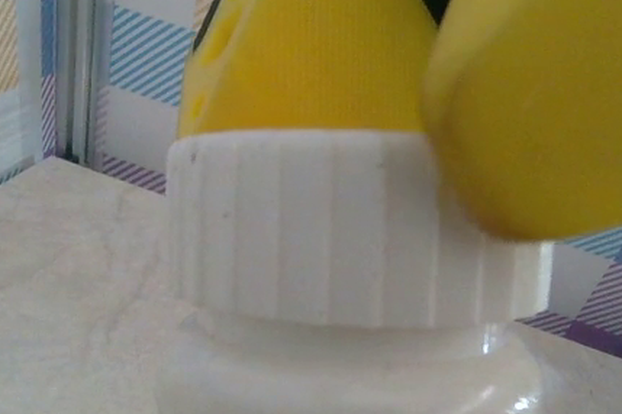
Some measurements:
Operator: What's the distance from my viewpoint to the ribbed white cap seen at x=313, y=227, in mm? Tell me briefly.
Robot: The depth of the ribbed white cap seen at x=313, y=227 is 47 millimeters.
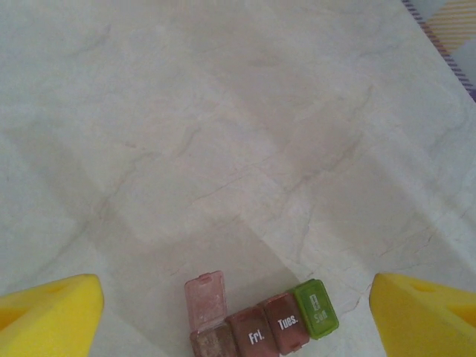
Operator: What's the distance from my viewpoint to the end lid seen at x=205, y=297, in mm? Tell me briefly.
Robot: The depth of the end lid seen at x=205, y=297 is 195 millimeters.
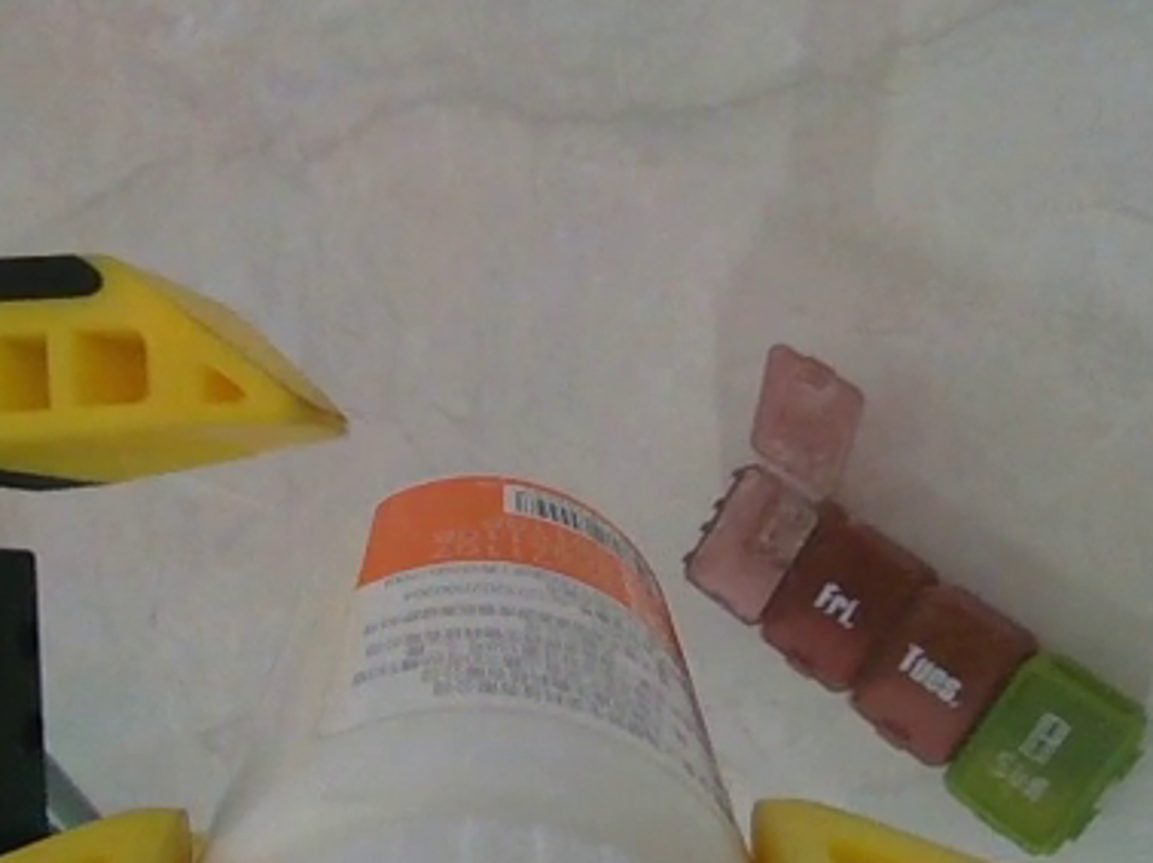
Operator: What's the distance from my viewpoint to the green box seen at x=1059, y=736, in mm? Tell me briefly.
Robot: The depth of the green box seen at x=1059, y=736 is 272 millimeters.
